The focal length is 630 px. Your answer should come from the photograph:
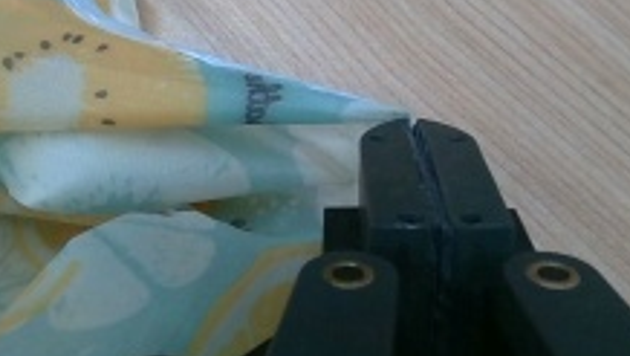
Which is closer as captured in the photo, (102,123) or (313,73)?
(102,123)

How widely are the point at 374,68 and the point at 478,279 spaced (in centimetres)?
7.0

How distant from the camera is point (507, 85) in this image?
13.5 cm

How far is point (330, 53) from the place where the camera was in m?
0.141

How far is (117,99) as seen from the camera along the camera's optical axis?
0.315ft

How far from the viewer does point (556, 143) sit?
13.0 centimetres

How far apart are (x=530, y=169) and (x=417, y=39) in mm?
39

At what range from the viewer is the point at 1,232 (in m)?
0.113

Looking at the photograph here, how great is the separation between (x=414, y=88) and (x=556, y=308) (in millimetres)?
78

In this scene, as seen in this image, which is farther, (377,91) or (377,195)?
(377,91)

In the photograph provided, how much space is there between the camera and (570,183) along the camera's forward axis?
12.6 cm

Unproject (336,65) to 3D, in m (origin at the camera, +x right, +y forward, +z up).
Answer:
(0.005, 0.140, 0.025)

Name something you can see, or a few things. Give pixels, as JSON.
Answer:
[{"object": "cloth", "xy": [223, 149]}]

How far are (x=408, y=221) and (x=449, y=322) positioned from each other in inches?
0.56

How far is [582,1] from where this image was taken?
5.61 inches

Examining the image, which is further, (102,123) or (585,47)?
(585,47)

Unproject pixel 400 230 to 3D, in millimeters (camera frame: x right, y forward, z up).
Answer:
(11, 80, -6)

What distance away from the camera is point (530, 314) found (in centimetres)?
6.5
